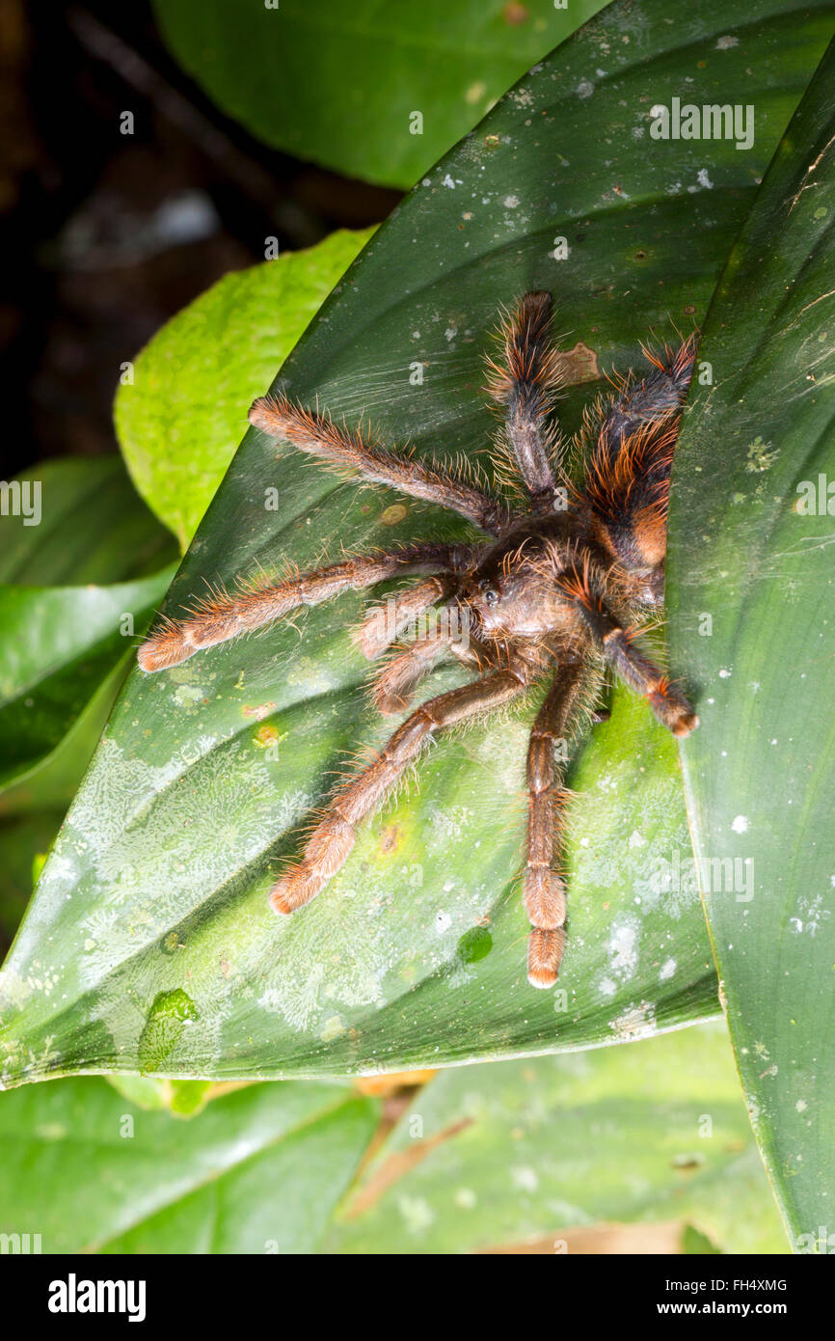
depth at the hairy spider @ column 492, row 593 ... 21.5 cm
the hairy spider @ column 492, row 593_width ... 11.2 cm
